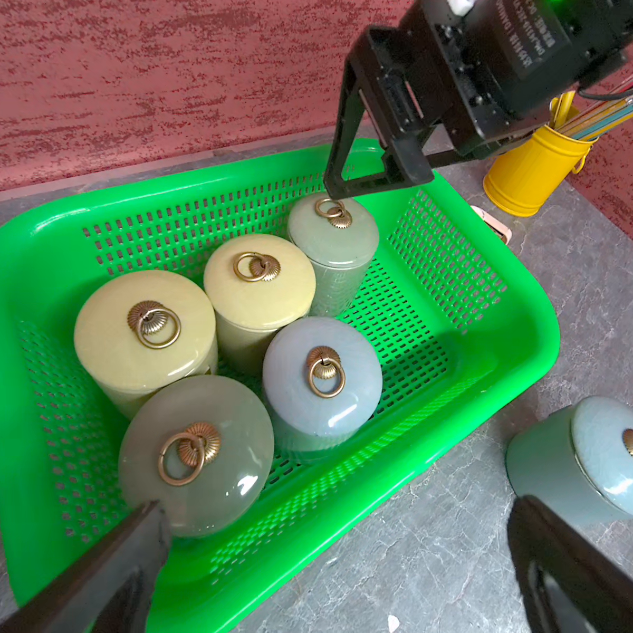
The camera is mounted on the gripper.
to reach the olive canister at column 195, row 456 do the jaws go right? no
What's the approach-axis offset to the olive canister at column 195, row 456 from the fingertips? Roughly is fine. approx. 7 centimeters
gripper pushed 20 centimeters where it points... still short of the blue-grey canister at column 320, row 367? no
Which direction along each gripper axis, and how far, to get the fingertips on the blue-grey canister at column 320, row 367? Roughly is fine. left by 1 centimeter, down by 4 centimeters and forward by 13 centimeters
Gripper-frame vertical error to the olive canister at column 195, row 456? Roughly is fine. down by 6 centimeters
